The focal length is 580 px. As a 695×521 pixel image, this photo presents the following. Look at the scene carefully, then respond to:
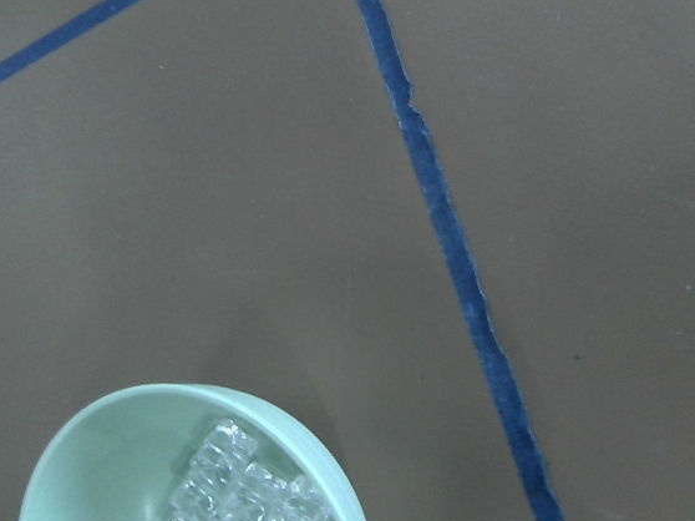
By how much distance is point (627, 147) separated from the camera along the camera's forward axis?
7.92 inches

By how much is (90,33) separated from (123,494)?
0.213 m

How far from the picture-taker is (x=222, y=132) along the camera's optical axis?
25.2cm

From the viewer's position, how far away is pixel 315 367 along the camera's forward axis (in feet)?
0.781

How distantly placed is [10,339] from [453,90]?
0.811 ft

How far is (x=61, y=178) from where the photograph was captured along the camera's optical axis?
0.919ft

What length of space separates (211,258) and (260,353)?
0.155 feet

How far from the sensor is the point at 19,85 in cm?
28.9

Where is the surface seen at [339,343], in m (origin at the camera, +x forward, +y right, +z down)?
(0.235, -0.003, 0.034)

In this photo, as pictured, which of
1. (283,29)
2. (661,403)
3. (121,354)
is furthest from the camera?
(121,354)

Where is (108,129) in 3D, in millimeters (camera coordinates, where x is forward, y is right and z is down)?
(271, -113, -63)

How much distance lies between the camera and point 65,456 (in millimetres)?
214

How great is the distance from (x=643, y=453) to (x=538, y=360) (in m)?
0.045

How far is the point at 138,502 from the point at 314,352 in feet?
0.335

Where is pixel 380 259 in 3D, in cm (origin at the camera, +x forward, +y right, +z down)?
(22.9, 1.3, 0.0)

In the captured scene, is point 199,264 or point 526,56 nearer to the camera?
point 526,56

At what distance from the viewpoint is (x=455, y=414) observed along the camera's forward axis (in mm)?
220

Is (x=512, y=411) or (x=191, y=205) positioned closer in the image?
(x=512, y=411)

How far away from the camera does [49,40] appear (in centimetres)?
28.2

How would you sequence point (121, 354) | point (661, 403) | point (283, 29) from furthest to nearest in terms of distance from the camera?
point (121, 354) > point (283, 29) > point (661, 403)

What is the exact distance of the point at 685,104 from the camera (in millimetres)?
196

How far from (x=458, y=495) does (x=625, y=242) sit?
11.1cm

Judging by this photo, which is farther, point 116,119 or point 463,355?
point 116,119
